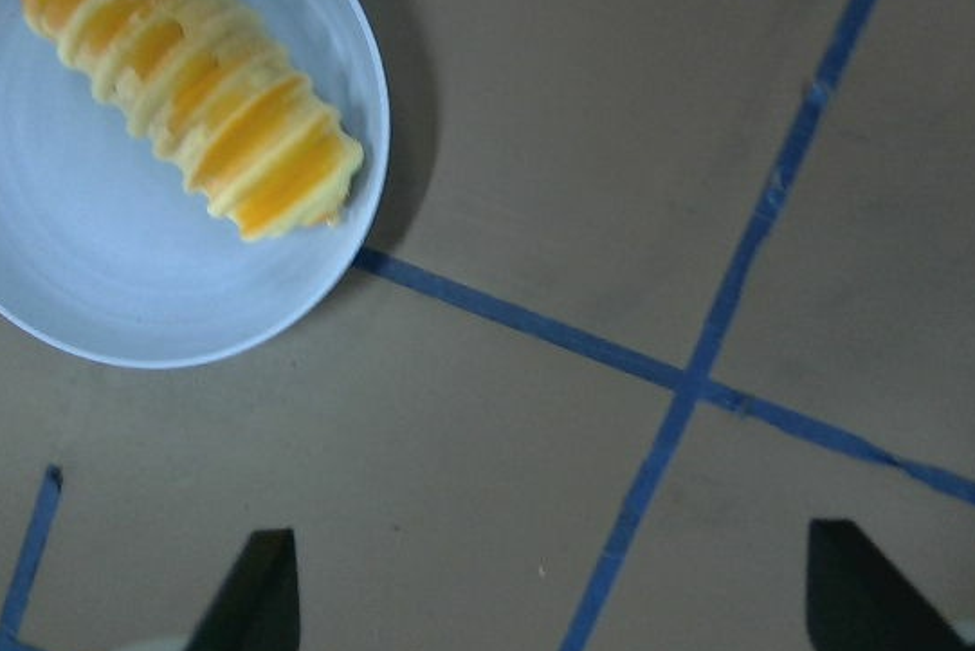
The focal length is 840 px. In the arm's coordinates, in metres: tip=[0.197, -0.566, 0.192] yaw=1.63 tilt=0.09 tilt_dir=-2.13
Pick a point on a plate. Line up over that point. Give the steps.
Plate: pixel (54, 211)
Where the gripper would land: (547, 347)
Gap right in the picture ≈ -0.210 m
Gap up in the picture ≈ 0.061 m
Picture right, in the arm's axes = (cos(yaw), sin(yaw)) = (cos(1.63), sin(1.63)) = (-0.059, 0.998)
Picture up, in the arm's axes = (-sin(yaw), cos(yaw)) = (-0.998, -0.059)
Move = gap right * picture right + gap up * picture up = -0.210 * (-0.059, 0.998) + 0.061 * (-0.998, -0.059) = (-0.048, -0.213) m
Target = tip + move = (0.197, -0.566) + (-0.048, -0.213) = (0.149, -0.779) m
Length of the move = sqrt((-0.048)^2 + (-0.213)^2) = 0.218 m
Lined up already (within 0.02 m)? 0.218 >= 0.02, so no
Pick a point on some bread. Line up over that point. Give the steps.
Bread: pixel (130, 0)
Where the gripper would land: (547, 347)
Gap right in the picture ≈ -0.149 m
Gap up in the picture ≈ 0.138 m
Picture right, in the arm's axes = (cos(yaw), sin(yaw)) = (cos(1.63), sin(1.63)) = (-0.059, 0.998)
Picture up, in the arm's axes = (-sin(yaw), cos(yaw)) = (-0.998, -0.059)
Move = gap right * picture right + gap up * picture up = -0.149 * (-0.059, 0.998) + 0.138 * (-0.998, -0.059) = (-0.129, -0.157) m
Target = tip + move = (0.197, -0.566) + (-0.129, -0.157) = (0.068, -0.723) m
Length of the move = sqrt((-0.129)^2 + (-0.157)^2) = 0.203 m
Lined up already (within 0.02 m)? 0.203 >= 0.02, so no
